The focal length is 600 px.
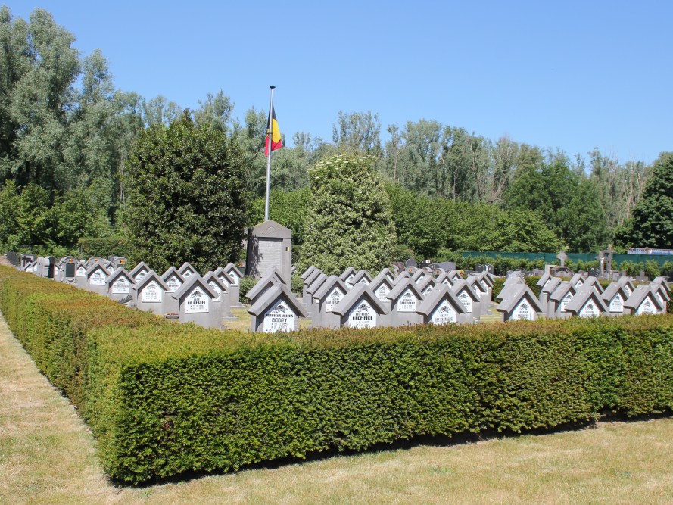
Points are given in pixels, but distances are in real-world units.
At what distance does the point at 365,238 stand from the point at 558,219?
38.6 meters

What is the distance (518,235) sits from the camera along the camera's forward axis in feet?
171

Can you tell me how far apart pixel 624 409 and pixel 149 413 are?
6.42 metres

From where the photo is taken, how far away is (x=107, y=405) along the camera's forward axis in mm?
5909

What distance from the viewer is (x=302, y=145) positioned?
6235 cm

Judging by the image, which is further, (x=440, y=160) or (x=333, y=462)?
(x=440, y=160)

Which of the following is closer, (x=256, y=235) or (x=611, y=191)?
(x=256, y=235)

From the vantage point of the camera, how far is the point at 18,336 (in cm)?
1359

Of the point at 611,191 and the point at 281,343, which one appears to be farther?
the point at 611,191

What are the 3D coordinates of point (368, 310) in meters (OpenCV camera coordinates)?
(0.58, 1.06, 10.83)

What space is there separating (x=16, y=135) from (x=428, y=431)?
43826mm

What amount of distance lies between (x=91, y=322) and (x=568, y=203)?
57.7 metres

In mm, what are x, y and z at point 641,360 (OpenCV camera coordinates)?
(4232, 1501, 8233)

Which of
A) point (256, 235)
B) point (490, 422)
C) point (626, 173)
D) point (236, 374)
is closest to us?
point (236, 374)

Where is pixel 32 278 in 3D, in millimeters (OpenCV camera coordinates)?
(-8509, 721, 16801)

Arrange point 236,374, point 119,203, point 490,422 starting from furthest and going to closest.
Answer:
point 119,203
point 490,422
point 236,374

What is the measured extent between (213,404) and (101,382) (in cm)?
126

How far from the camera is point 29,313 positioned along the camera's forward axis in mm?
11321

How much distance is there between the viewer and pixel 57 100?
42.6 m

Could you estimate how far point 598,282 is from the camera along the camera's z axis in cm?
1967

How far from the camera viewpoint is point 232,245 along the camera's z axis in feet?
82.7

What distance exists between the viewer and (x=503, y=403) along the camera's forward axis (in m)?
7.34

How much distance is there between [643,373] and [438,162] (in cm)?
5594
